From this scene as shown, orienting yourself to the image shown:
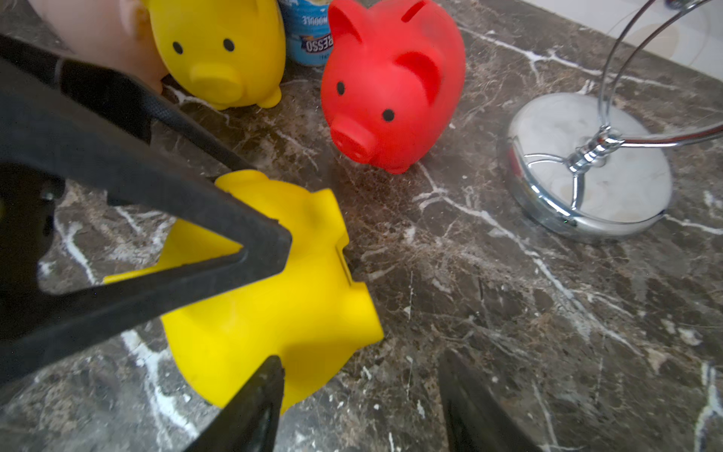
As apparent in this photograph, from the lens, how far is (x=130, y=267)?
200mm

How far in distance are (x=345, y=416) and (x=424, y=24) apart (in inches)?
9.53

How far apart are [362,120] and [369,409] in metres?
0.181

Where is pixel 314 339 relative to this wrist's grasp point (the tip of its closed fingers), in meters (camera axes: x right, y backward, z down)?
(-0.021, -0.018, -0.003)

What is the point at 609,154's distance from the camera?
0.735 feet

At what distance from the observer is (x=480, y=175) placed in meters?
0.240

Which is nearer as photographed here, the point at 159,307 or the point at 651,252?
the point at 159,307

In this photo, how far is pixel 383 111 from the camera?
0.161m

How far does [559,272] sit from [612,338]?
54mm

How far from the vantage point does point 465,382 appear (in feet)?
0.251

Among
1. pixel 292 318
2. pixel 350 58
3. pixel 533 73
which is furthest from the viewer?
pixel 533 73

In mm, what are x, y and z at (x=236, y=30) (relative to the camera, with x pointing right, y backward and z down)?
(-89, -183, -131)

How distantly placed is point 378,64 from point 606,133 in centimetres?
20.2

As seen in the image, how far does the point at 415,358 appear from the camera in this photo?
18.3 centimetres

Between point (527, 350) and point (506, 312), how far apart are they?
0.027 m

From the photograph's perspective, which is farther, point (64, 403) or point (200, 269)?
point (64, 403)

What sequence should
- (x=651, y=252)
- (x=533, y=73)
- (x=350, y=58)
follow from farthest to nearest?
(x=533, y=73)
(x=651, y=252)
(x=350, y=58)

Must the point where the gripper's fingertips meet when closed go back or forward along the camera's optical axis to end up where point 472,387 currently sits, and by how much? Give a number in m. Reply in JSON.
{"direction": "back", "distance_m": 0.020}

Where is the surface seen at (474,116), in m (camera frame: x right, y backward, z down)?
(0.121, -0.266, -0.106)

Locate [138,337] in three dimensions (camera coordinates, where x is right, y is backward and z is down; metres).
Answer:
(-0.160, -0.183, 0.076)

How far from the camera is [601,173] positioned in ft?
0.717

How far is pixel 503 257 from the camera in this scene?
0.212 meters

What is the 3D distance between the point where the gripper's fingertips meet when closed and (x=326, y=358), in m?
0.029

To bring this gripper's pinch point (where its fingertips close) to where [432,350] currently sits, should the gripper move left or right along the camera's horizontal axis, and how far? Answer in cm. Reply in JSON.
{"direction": "right", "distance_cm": 5.2}

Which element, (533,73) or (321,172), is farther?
(533,73)

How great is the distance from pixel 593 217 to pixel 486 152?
100 millimetres

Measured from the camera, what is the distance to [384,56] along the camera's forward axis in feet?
0.496
